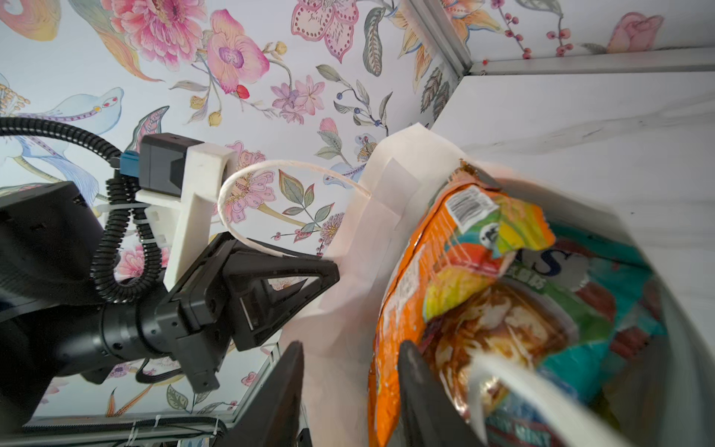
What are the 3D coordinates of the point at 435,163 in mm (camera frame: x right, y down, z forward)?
(70, -36, 201)

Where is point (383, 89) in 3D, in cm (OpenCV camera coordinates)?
(7.4, -24.0, 52.7)

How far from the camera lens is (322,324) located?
20.8 cm

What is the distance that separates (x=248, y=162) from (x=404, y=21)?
39.9 centimetres

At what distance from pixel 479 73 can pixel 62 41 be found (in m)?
0.676

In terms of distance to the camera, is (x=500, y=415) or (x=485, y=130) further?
(x=485, y=130)

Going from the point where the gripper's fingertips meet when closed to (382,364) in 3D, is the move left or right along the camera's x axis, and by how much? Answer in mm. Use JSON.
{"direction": "right", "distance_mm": 22}

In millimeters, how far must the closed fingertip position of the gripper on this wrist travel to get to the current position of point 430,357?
73

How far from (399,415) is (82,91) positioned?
0.512 meters

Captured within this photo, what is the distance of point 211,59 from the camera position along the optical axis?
1.271 ft

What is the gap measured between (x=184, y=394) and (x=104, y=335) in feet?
1.965

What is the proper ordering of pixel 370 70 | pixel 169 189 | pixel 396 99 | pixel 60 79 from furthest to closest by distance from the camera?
pixel 396 99 → pixel 370 70 → pixel 60 79 → pixel 169 189

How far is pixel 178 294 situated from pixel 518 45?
59.7 centimetres

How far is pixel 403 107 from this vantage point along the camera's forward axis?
56.5 centimetres

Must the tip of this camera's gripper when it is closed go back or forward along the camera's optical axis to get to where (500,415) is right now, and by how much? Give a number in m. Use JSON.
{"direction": "forward", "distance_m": 0.036}

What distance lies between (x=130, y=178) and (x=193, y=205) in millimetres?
48

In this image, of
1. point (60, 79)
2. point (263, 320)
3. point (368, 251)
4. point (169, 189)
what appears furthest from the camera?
point (60, 79)

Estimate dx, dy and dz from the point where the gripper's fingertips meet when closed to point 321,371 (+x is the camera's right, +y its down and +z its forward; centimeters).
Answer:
(-1.9, 6.4, 9.7)

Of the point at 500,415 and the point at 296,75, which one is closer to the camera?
the point at 500,415

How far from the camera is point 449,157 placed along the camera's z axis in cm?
19.2

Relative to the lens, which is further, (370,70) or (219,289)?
(370,70)

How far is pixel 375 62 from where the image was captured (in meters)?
0.498

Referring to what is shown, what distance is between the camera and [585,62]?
37.5cm

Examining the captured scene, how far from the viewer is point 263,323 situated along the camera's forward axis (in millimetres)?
186

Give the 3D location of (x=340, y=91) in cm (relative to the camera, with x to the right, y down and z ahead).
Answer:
(-1.4, -22.2, 49.2)

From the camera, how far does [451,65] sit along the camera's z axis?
1.824 feet

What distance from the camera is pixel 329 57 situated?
18.05 inches
